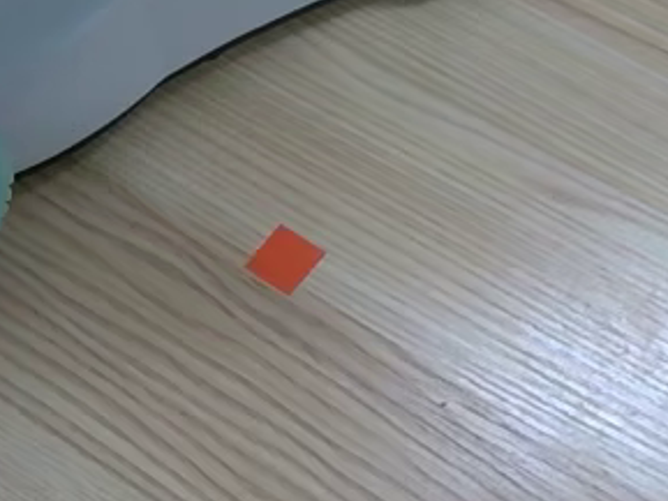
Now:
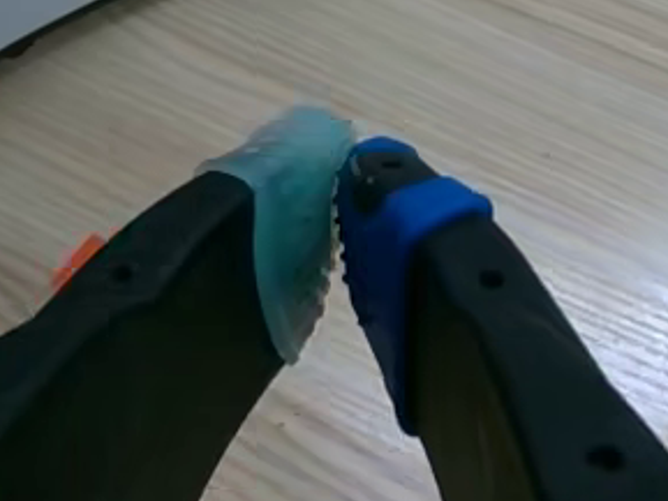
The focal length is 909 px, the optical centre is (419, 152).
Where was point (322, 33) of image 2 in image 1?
[479, 56]
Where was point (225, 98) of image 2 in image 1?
[393, 110]
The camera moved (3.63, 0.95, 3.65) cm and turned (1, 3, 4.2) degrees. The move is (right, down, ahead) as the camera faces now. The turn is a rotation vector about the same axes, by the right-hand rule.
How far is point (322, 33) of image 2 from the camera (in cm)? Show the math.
In image 1: (479, 56)
Lens distortion: small
With the camera's turn undone = (479, 56) rotated by (-1, -3, -4.2) degrees = (425, 70)
Disparity in x = 425 - 322 = 103 px
Pixels from centre = 425 - 419 = 6 px
Depth = (focal length * move right - pixels from centre * move ahead) / disparity = (909 * 3.63 - 6 * 3.65) / 103 = (3299.67 - 21.9) / 103 = 3277.77 / 103 = 31.8 cm
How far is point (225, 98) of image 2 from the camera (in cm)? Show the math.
In image 1: (393, 110)
Lens distortion: small
With the camera's turn undone = (393, 110) rotated by (-1, -3, -4.2) degrees = (343, 130)
Disparity in x = 343 - 225 = 118 px
Pixels from centre = 343 - 419 = -76 px
Depth = (focal length * move right - pixels from centre * move ahead) / disparity = (909 * 3.63 - (-76) * 3.65) / 118 = (3299.67 - (-277.4)) / 118 = 3577.07 / 118 = 30.3 cm
